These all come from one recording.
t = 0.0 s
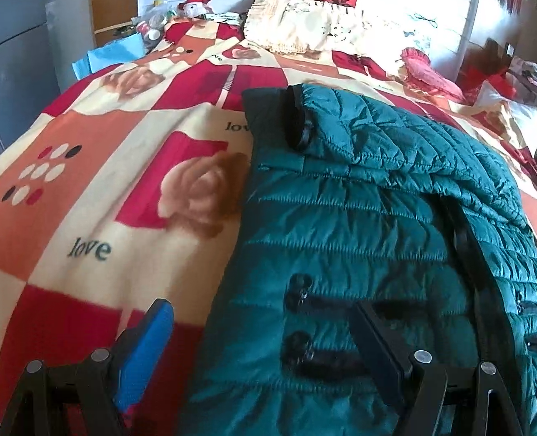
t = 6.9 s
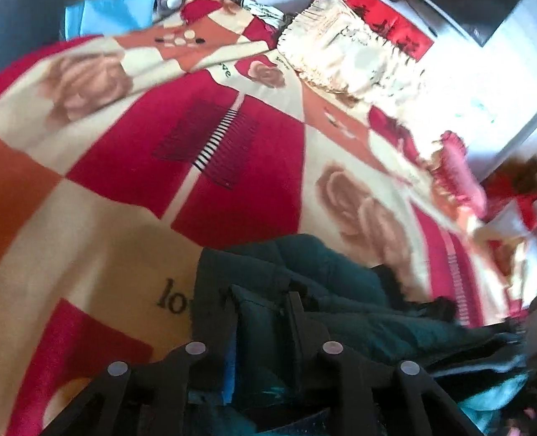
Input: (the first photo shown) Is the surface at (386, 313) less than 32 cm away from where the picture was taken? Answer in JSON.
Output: {"value": true}
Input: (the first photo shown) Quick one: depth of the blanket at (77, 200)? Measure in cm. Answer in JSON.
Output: {"value_cm": 24.1}
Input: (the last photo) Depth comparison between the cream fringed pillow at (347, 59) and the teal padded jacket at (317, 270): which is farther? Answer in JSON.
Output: {"value": "cream fringed pillow"}
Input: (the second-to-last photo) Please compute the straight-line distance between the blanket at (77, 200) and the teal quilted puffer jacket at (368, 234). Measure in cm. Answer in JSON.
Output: {"value_cm": 31.4}
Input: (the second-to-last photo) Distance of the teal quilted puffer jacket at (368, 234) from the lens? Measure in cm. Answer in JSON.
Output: {"value_cm": 20.5}
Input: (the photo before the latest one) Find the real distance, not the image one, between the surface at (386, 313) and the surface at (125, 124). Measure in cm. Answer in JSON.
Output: {"value_cm": 44.3}
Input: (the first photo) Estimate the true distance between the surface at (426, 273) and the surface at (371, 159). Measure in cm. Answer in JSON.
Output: {"value_cm": 11.6}
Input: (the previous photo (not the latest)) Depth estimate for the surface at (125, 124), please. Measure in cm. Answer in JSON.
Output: {"value_cm": 36.1}
